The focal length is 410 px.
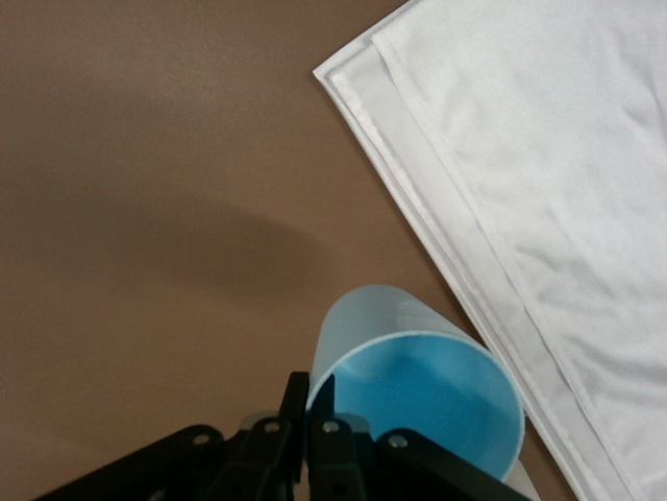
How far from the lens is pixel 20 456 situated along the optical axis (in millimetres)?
365

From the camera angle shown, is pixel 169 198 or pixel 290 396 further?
pixel 169 198

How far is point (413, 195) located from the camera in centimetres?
30.1

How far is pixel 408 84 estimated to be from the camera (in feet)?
0.937

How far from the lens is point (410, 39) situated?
0.913 ft

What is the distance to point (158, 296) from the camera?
1.069 ft

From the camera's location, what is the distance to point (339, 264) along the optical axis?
31.6 cm

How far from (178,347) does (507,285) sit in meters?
0.270

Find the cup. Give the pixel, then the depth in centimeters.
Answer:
(422, 391), 20.5 centimeters

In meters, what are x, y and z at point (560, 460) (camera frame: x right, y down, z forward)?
(0.188, 0.173, 0.336)

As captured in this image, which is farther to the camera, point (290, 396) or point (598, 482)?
point (598, 482)

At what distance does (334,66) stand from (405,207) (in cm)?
11.3

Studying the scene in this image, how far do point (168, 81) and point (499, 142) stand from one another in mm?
246

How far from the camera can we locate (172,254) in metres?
0.318

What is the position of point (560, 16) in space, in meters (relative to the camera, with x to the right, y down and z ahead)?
(0.155, -0.166, 0.278)

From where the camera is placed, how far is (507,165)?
0.969ft

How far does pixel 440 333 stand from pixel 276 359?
22.8 centimetres
